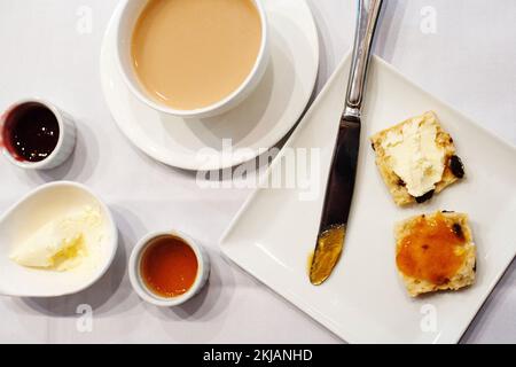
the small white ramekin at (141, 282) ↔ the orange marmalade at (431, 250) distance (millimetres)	200
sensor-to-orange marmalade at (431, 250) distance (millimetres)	525
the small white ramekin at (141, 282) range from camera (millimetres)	548
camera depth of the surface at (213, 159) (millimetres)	552
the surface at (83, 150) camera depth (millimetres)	586
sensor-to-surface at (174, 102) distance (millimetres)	531
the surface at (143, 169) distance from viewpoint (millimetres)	578
